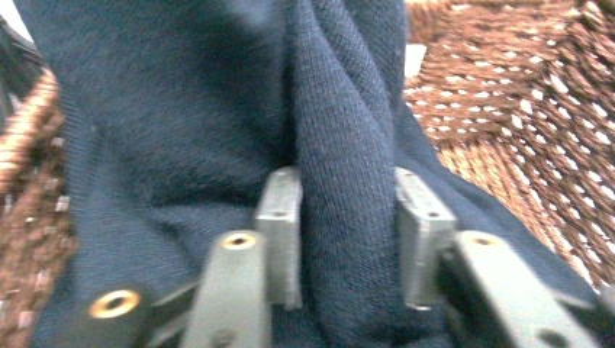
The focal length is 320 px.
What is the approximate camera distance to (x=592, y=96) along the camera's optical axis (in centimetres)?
17.5

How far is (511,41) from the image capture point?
18.5 cm

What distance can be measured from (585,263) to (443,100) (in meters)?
0.130

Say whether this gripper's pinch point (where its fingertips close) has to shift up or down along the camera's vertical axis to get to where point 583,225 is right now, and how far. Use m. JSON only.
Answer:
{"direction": "down", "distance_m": 0.023}

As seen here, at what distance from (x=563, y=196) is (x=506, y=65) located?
9.1 cm

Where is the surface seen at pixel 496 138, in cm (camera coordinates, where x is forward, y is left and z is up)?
(25.3, -15.2, 2.9)

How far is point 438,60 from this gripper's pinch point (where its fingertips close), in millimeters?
127

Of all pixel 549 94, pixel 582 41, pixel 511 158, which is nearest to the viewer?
pixel 582 41

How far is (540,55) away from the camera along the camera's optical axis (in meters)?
0.194

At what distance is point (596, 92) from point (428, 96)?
0.287 feet

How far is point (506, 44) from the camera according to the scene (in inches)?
7.33

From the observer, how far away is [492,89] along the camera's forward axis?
21.3 centimetres

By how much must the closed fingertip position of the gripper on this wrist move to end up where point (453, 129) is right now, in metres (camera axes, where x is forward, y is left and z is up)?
(0.127, -0.101, 0.041)

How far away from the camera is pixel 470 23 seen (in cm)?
17.2

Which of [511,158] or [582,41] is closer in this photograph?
[582,41]

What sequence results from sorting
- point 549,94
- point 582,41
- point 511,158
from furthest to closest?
point 511,158, point 549,94, point 582,41

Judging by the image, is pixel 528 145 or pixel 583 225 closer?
pixel 583 225

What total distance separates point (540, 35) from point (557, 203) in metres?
0.106

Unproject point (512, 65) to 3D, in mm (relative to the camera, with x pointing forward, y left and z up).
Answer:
(200, -131, 69)

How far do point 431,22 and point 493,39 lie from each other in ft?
0.150

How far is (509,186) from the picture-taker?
8.97 inches

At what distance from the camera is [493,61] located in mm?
195

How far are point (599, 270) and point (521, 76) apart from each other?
0.126 meters

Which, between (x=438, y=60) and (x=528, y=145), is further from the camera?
(x=528, y=145)

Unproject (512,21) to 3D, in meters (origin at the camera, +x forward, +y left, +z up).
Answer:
(0.175, -0.114, 0.086)

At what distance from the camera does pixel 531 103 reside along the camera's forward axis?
0.707 feet
